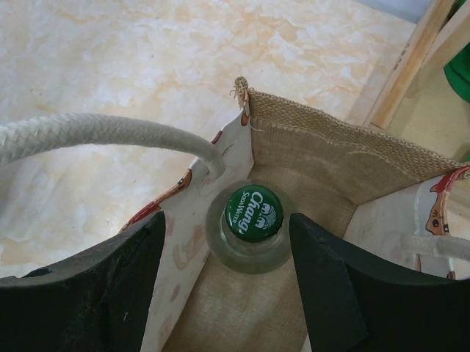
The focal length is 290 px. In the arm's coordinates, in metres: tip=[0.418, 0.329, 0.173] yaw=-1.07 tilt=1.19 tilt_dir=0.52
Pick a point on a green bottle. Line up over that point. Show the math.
Green bottle: pixel (247, 221)
Going straight down, the gripper lands at: (227, 217)
Gap right in the picture ≈ 0.009 m
Gap up in the picture ≈ -0.006 m
Picture right, in the arm's axes = (cos(yaw), sin(yaw)) = (cos(-1.07), sin(-1.07)) = (0.480, -0.877)
Picture up, in the arm's axes = (-sin(yaw), cos(yaw)) = (0.877, 0.480)
Move = gap right × picture right + gap up × picture up = 0.009 × (0.480, -0.877) + (-0.006) × (0.877, 0.480) = (-0.001, -0.011) m
Target = tip + move = (0.418, 0.329) + (-0.001, -0.011) = (0.417, 0.318) m
Distance to move = √((-0.001)² + (-0.011)²) = 0.011 m
Lined up before the move (within 0.02 m)? 0.011 < 0.02, so yes
